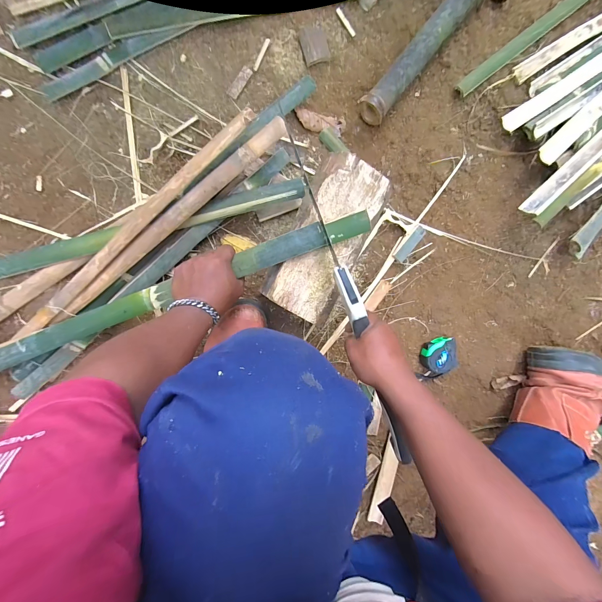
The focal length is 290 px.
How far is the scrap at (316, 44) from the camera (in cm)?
55.8
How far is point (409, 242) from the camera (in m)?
0.583
